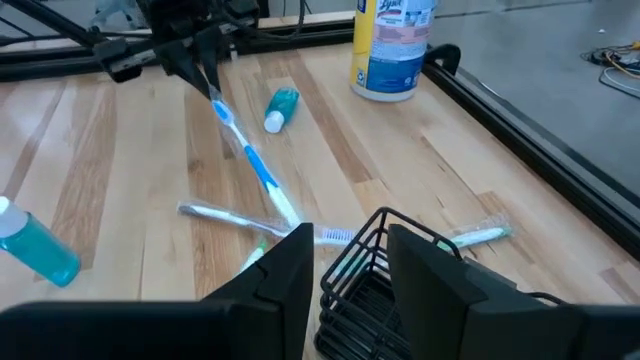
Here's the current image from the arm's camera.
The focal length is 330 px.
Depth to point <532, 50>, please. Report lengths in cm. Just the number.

279.5

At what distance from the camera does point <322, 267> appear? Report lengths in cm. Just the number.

29.8

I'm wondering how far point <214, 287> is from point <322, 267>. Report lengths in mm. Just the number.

96

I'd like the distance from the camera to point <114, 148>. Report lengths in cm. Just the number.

41.0

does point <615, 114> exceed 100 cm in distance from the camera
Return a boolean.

true

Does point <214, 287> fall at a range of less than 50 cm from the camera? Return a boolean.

true

